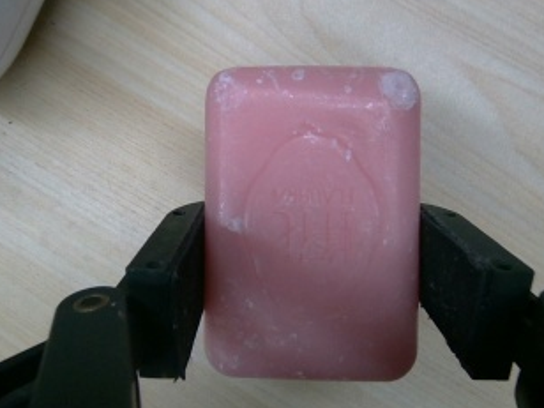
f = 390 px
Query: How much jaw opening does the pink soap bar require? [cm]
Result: ~4.9cm
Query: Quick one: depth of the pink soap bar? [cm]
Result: ~8.6cm
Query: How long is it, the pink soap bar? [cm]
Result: ~7.1cm
